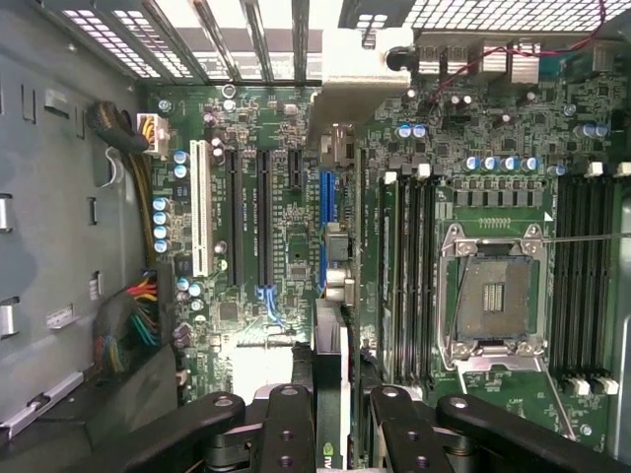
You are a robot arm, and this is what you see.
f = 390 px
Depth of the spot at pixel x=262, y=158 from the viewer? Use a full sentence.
The distance from the camera to the spot at pixel x=262, y=158 is 24.9cm.
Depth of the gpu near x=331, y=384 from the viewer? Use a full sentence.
The distance from the camera to the gpu near x=331, y=384 is 12.4cm.
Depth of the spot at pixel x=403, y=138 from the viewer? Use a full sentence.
The distance from the camera to the spot at pixel x=403, y=138 is 25.1cm.
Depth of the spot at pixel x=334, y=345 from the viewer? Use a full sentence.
The distance from the camera to the spot at pixel x=334, y=345 is 13.0cm.
